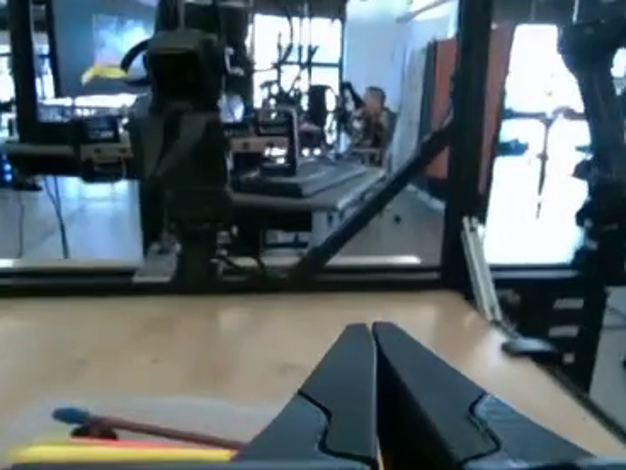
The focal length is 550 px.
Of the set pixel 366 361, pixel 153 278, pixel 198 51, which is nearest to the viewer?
pixel 366 361

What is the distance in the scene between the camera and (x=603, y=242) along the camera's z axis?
0.786 meters

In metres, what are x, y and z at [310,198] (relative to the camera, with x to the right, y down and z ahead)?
(-0.005, -0.071, 1.077)

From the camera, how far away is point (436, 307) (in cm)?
71.1

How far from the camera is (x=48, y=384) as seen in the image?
0.496 meters

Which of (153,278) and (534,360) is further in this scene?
(153,278)

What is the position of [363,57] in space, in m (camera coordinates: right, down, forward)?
(0.396, -1.401, 4.359)

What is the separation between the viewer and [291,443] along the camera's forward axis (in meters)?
0.061

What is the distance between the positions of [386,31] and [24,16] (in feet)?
11.621

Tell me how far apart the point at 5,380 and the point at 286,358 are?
262mm

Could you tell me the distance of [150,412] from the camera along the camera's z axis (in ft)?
1.309

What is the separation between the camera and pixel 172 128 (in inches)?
16.63

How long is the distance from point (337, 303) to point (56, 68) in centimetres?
80.8

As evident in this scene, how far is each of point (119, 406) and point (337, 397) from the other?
37.6 centimetres

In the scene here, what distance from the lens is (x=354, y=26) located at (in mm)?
4278

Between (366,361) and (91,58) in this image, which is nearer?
(366,361)

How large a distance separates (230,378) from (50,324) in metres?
0.255

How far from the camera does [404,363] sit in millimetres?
86

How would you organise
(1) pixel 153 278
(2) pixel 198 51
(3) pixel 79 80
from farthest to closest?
(3) pixel 79 80, (1) pixel 153 278, (2) pixel 198 51

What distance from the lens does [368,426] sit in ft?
0.216

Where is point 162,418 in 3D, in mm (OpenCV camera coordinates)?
(-109, 132, 396)

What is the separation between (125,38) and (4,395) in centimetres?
106.9

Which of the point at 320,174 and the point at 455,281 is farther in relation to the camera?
the point at 320,174
